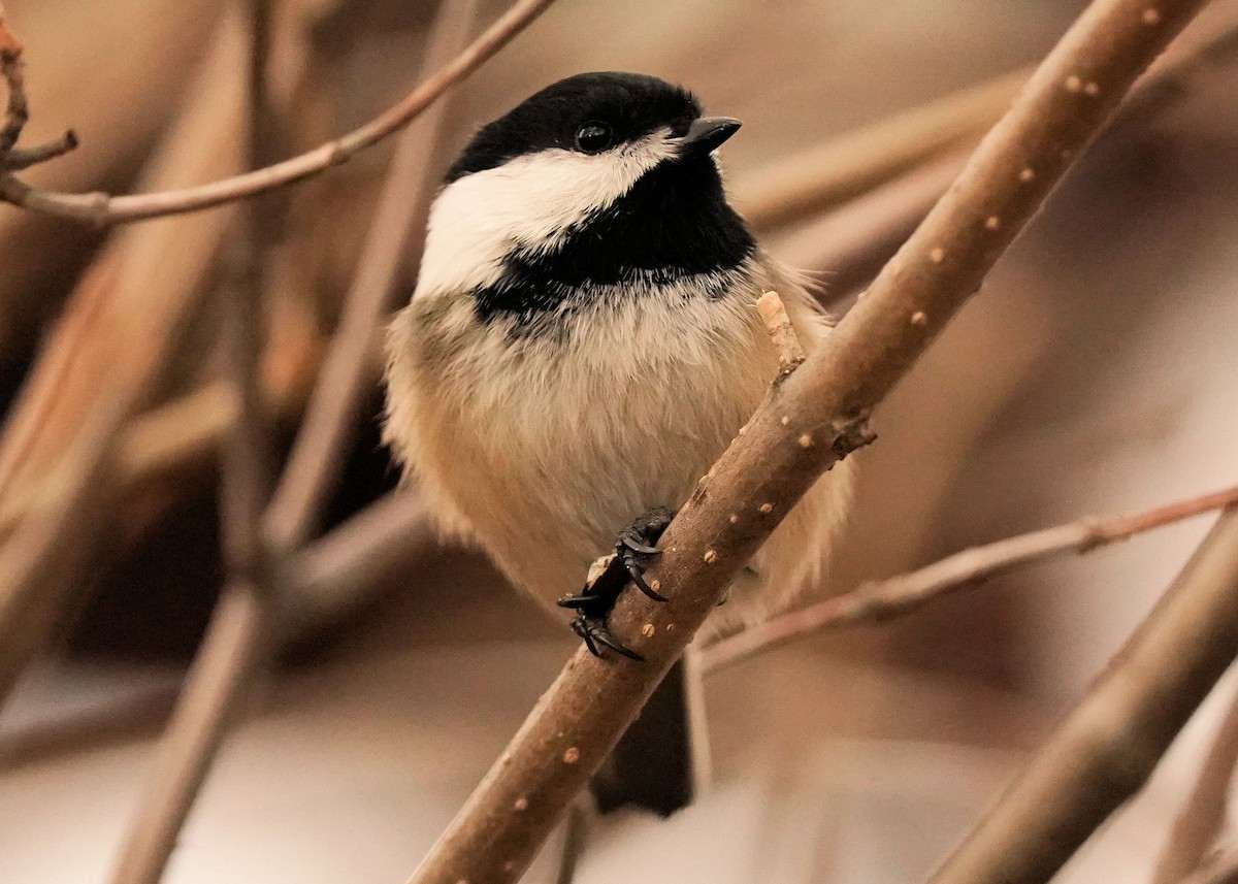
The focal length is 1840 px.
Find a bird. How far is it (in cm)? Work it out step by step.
Location: (599, 368)
Edges: (568, 77), (661, 814)
Apparent span = sqrt((661 - 568)**2 + (814 - 77)**2) = 743 px
True span ~ 10.3 cm
Depth = focal length * true span / apparent span = 1840 * 10.3 / 743 = 25.5 cm
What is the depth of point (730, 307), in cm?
25.0
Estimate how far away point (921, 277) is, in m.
0.193
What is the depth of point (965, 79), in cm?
31.3
